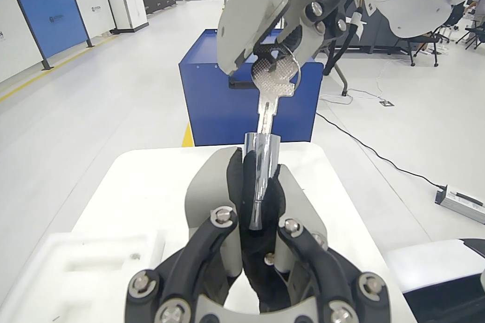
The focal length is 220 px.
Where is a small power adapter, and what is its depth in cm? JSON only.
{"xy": [454, 200], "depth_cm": 125.7}
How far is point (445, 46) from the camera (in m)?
4.534
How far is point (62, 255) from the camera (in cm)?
36.2
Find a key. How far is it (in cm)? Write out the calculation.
Position in the image: (272, 75)
Edges: (257, 87), (293, 93)
Apparent size = sqrt((293 - 257)**2 + (93 - 87)**2) = 36 px
True size ~ 2.0 cm
Distance from the camera = focal length * true size / apparent size = 220 * 2.0 / 36 = 12.2 cm
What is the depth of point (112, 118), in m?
2.015
